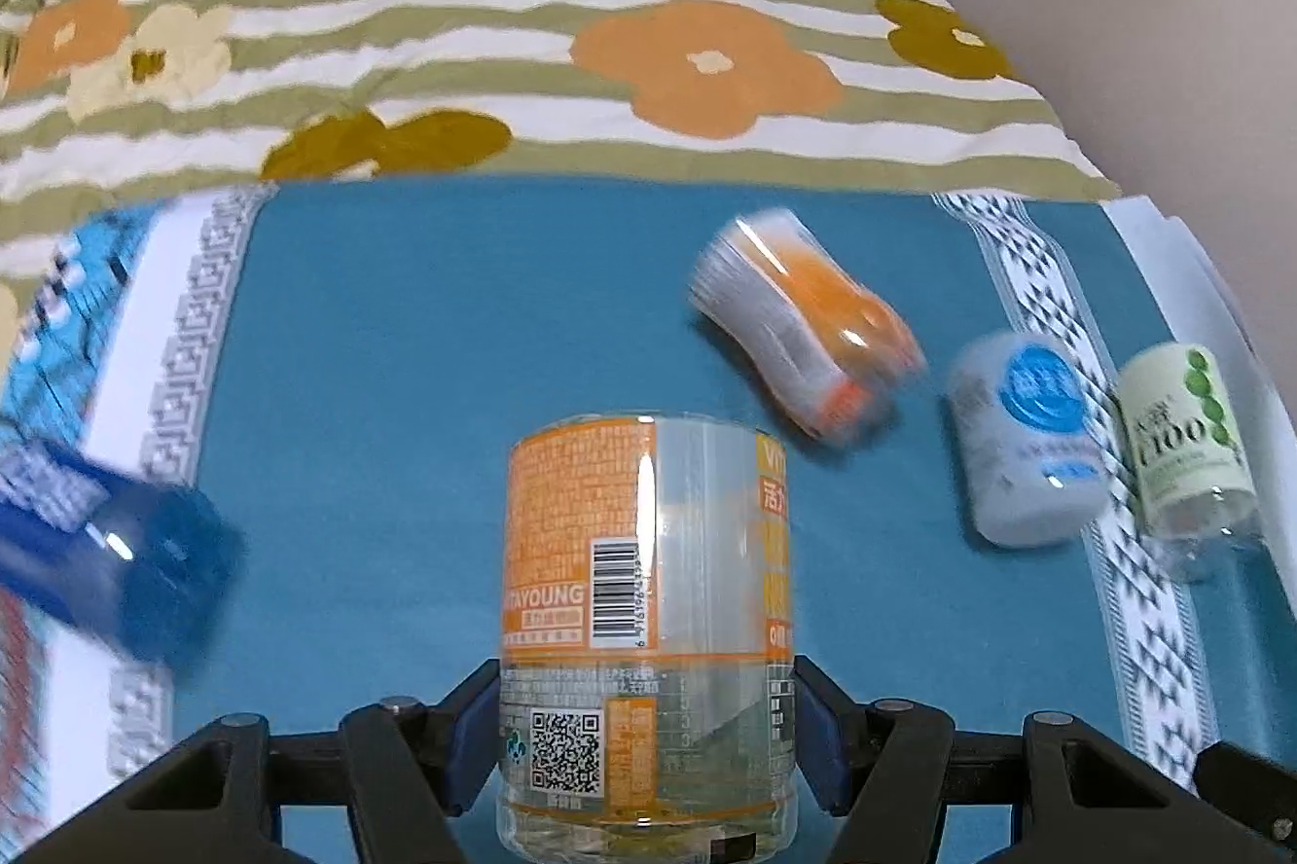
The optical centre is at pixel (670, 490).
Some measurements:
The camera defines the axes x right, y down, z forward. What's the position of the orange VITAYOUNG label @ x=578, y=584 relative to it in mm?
(-12, 12, 119)
